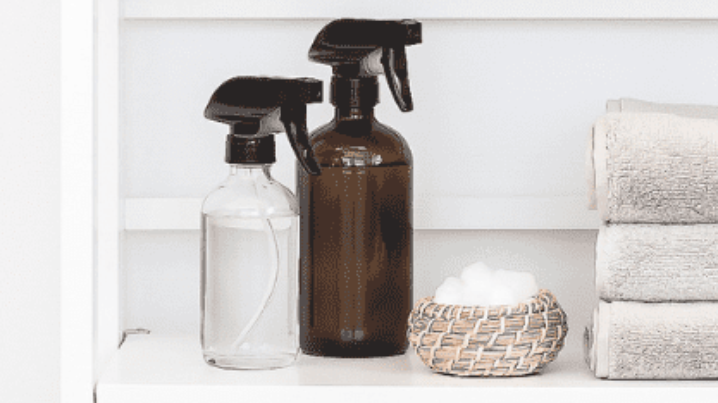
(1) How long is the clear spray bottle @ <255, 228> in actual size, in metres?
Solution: Around 0.20 metres.
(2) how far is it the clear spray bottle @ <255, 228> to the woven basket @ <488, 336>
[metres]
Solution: Around 0.18 metres.
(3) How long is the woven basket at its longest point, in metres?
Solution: Around 0.10 metres.
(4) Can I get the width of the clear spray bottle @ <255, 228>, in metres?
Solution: Around 0.07 metres.
